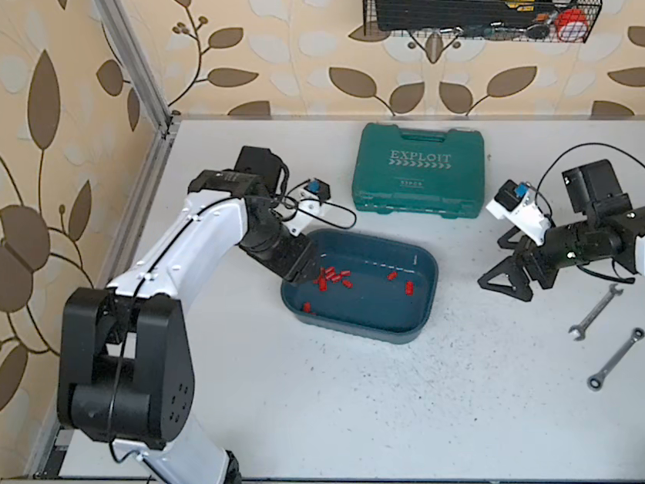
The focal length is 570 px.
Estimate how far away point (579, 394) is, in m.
0.870
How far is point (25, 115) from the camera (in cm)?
83.5
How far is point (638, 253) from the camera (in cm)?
63.2
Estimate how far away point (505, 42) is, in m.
1.150
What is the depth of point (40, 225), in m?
0.881
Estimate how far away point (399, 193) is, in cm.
104.3
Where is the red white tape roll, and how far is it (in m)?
(572, 22), 0.880 m
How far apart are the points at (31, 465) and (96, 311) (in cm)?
58.6
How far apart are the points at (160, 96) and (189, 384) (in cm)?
87.0
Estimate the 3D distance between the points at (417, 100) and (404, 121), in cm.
5.5
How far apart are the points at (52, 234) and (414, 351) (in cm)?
60.5
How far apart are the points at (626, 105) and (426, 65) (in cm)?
46.0
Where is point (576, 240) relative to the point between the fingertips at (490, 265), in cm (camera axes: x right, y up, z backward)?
9.6, 5.0, 11.0
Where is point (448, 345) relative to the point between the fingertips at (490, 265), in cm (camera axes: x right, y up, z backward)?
-5.8, -13.8, -5.5
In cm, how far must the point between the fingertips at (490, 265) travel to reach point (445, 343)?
15.9
